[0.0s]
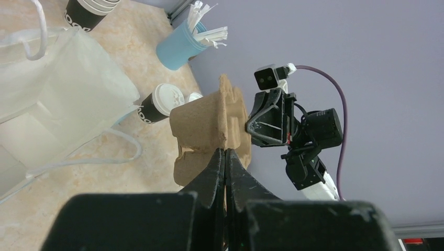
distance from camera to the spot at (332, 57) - 69.3 centimeters
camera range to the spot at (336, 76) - 69.9 centimeters
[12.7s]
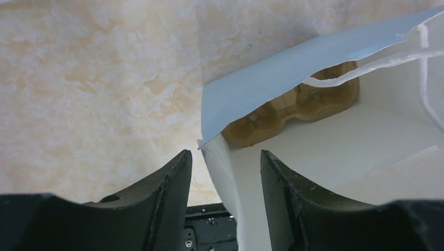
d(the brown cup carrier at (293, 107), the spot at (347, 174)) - 14.7 centimeters
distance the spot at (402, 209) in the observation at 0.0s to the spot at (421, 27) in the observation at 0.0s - 52.8 centimeters
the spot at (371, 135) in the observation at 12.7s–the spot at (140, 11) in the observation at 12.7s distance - 35.7 centimeters
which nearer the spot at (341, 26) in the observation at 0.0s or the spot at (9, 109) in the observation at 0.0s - the spot at (9, 109) in the observation at 0.0s
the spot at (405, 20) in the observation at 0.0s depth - 58.8 centimeters
